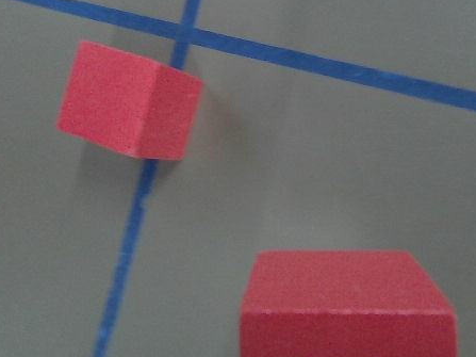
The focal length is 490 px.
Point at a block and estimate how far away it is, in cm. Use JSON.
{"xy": [329, 315], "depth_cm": 10.6}
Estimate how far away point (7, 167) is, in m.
0.328
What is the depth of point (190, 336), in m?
0.281
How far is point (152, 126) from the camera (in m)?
0.253
